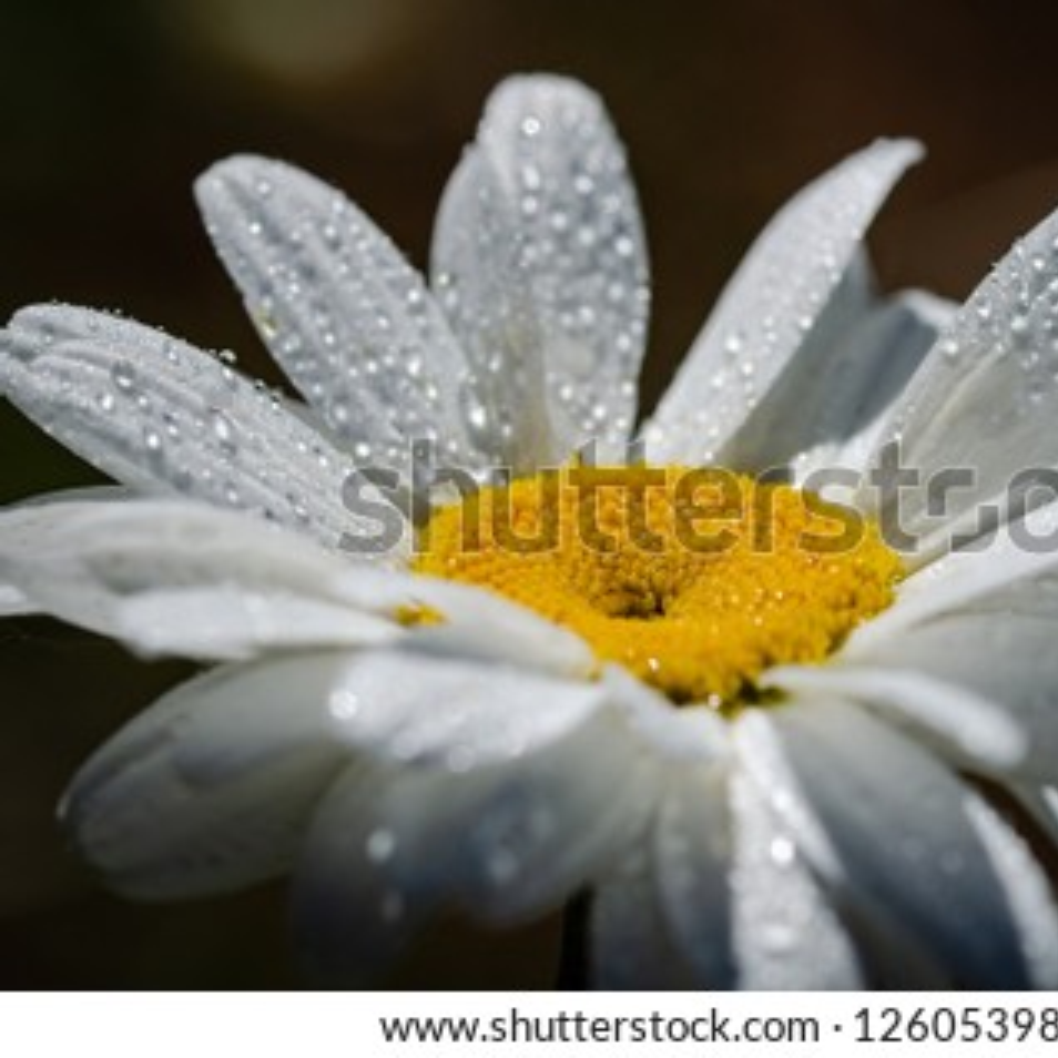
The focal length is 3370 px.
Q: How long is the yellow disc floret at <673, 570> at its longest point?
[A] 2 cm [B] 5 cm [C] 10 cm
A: [A] 2 cm
